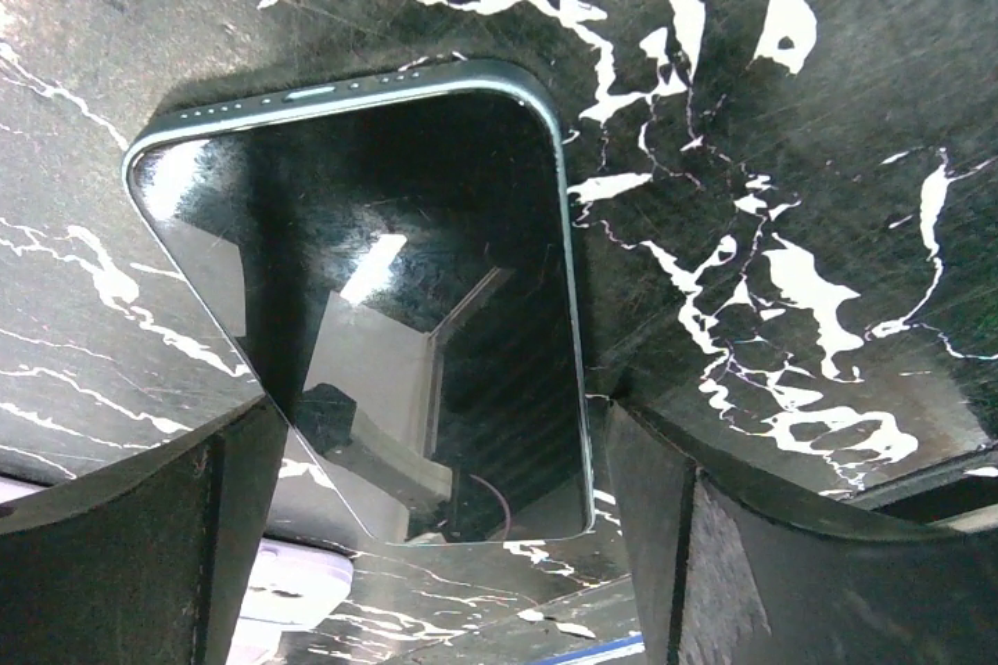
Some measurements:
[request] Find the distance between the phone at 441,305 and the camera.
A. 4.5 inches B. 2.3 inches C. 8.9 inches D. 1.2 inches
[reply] A
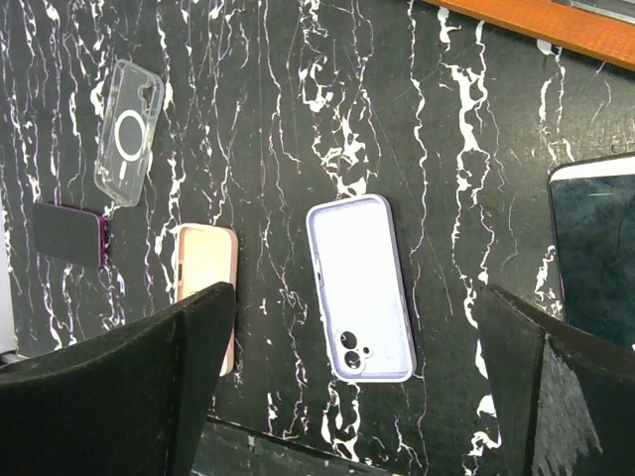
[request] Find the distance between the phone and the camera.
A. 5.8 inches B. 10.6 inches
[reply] B
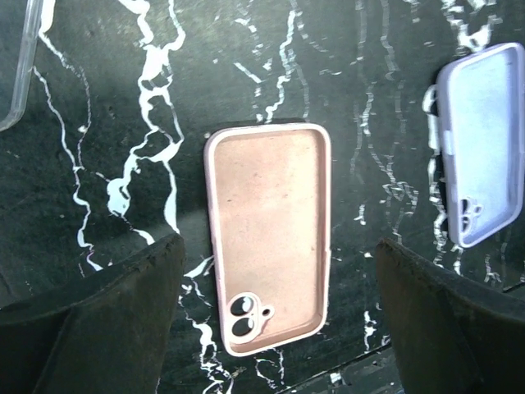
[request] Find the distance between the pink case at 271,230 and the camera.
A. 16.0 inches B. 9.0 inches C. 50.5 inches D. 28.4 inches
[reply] B
